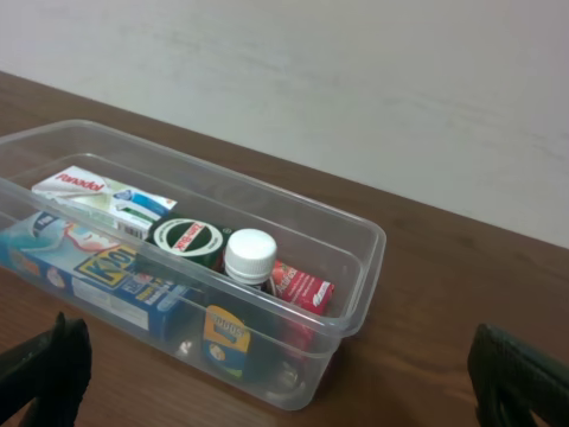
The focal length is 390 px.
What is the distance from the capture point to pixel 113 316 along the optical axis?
29.4 centimetres

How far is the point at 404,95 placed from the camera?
53.3cm

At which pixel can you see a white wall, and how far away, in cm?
(378, 82), 53.5 cm

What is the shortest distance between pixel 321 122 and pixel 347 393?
1.319 ft

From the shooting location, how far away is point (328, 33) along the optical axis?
52.5 centimetres

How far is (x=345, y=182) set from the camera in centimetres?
60.4

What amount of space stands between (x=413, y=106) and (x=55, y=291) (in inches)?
18.87

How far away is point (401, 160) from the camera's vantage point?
1.885ft

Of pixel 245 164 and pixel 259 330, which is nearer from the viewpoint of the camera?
pixel 259 330

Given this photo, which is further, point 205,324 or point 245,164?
point 245,164

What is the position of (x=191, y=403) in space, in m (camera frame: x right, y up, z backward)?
(-0.063, -0.129, -0.259)

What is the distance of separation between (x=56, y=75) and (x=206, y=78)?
0.316 m

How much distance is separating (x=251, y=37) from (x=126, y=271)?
42.1 cm

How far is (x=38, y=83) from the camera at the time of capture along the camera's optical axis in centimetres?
72.9

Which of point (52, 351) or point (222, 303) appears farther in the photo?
point (222, 303)

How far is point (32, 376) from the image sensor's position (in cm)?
7.2

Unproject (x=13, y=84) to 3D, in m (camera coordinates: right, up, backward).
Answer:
(-0.508, 0.241, -0.706)

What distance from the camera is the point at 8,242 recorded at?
0.997ft
